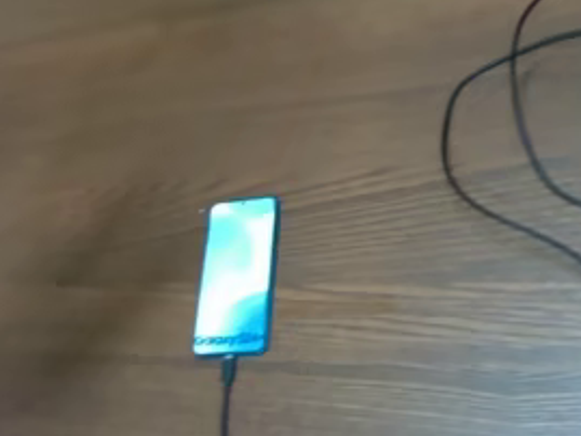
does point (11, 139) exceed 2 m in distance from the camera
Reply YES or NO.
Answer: NO
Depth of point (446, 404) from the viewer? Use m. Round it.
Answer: 0.57 m
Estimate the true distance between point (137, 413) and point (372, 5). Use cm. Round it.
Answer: 50 cm
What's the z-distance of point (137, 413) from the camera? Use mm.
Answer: 684 mm
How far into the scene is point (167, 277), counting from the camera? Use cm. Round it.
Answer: 74 cm
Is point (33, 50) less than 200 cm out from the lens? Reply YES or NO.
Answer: YES
